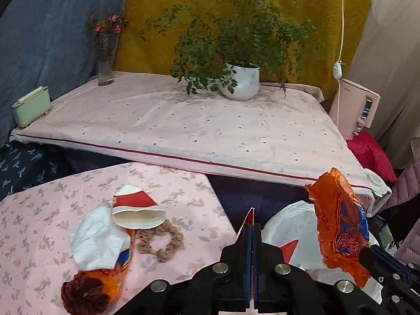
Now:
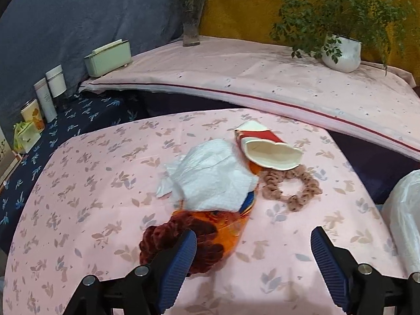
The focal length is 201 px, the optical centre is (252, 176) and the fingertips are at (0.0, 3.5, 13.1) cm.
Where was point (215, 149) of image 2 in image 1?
[98, 218]
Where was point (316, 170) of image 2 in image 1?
[184, 221]
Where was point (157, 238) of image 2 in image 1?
[68, 292]
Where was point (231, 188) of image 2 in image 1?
[108, 251]
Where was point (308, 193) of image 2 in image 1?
[170, 247]
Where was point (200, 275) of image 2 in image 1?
[101, 314]
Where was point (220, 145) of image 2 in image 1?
[103, 212]
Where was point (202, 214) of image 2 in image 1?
[92, 272]
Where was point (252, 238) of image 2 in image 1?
[131, 286]
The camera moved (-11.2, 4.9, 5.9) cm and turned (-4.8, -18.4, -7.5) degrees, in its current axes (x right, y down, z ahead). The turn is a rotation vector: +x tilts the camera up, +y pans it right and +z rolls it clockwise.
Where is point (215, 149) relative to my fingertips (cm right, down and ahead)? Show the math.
In image 1: (98, 218)
Lens distortion: too large to triangulate
Estimated depth ≈ 24.8 cm
Right of the camera = (x - centre x) × depth / focal length = (215 - 252) × 24.8 / 201 = -4.6 cm
Down from the camera = (y - centre y) × depth / focal length = (149 - 176) × 24.8 / 201 = -3.3 cm
Offset = (right, down, depth) - fingertips = (-4.6, -3.3, 24.8) - (0.0, 3.5, 13.1) = (-4.6, -6.8, 11.7) cm
Between the fingers? no
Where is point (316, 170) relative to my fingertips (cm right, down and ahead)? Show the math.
In image 1: (184, 221)
Lens distortion: too large to triangulate
Estimated depth ≈ 29.6 cm
Right of the camera ≈ 9.8 cm
Down from the camera ≈ -0.9 cm
Offset = (right, down, depth) - fingertips = (9.8, -0.9, 29.6) - (0.0, 3.5, 13.1) = (9.8, -4.4, 16.5) cm
Between the fingers? no
